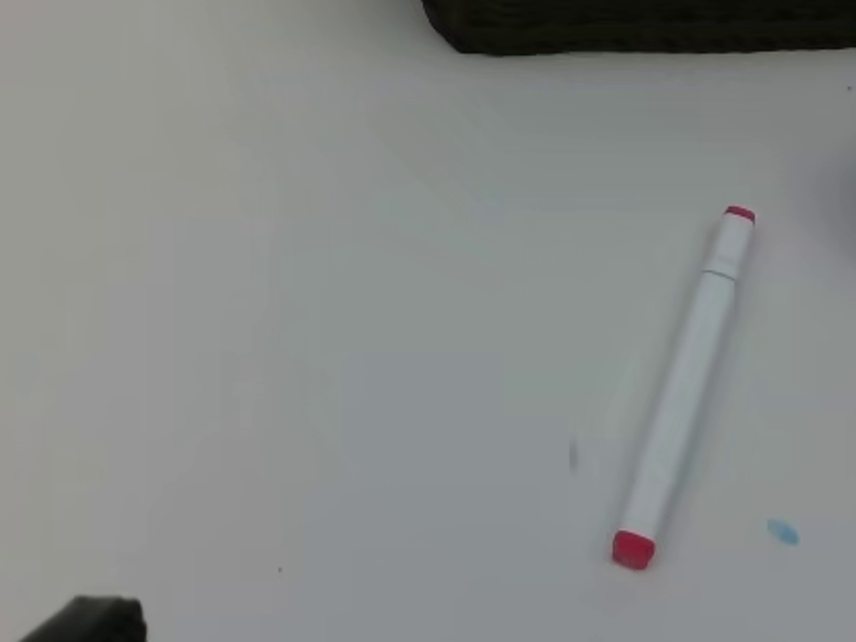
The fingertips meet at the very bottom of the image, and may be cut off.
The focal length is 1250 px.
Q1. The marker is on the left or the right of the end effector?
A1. Right

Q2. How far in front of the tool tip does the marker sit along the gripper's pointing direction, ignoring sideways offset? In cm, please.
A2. 36.2 cm

